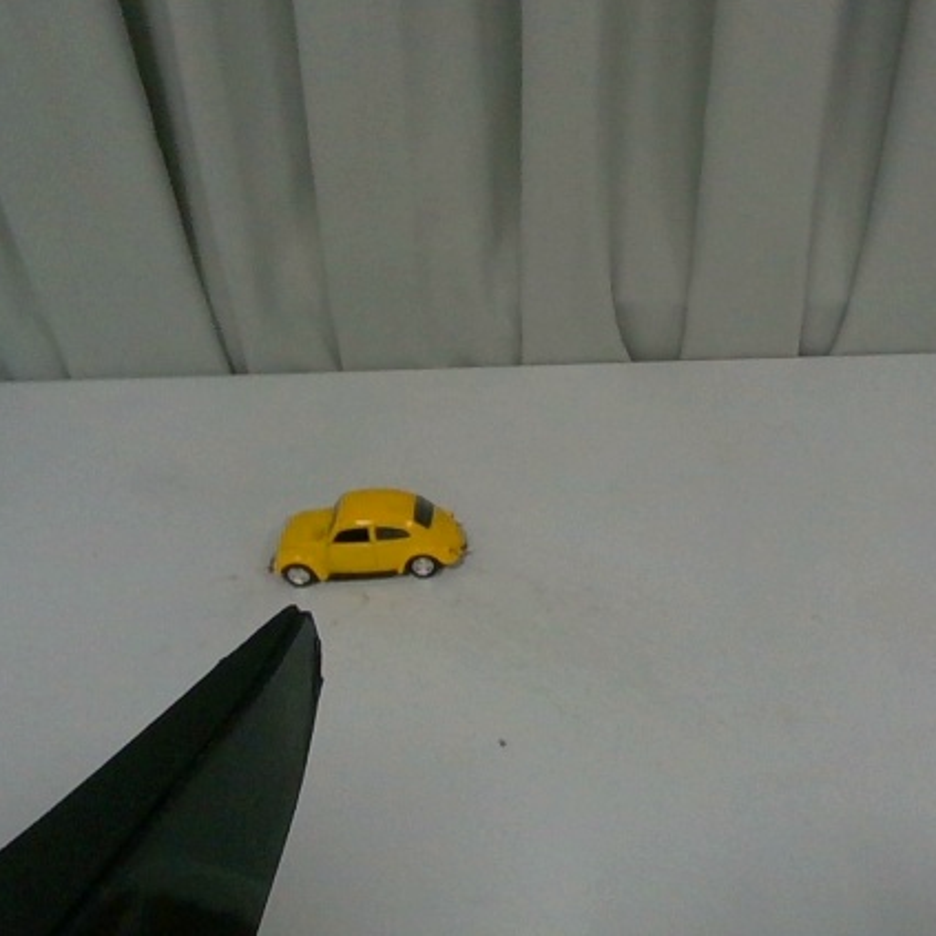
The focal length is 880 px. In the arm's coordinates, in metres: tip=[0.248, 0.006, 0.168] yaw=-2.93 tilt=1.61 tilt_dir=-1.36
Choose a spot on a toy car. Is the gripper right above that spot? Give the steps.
Toy car: pixel (370, 534)
Spot straight below the gripper: below the picture
Gap right in the picture ≈ -0.114 m
Gap up in the picture ≈ 0.304 m
Picture right, in the arm's axes = (cos(yaw), sin(yaw)) = (cos(-2.93), sin(-2.93)) = (-0.978, -0.210)
Picture up, in the arm's axes = (-sin(yaw), cos(yaw)) = (0.210, -0.978)
Move = gap right × picture right + gap up × picture up = -0.114 × (-0.978, -0.210) + 0.304 × (0.210, -0.978) = (0.175, -0.273) m
New position = tip + move = (0.248, 0.006) + (0.175, -0.273) = (0.423, -0.267) m
Length of the move = √(0.175² + (-0.273)²) = 0.324 m
Lined up (within 0.02 m)? 0.324 ≥ 0.02, so no
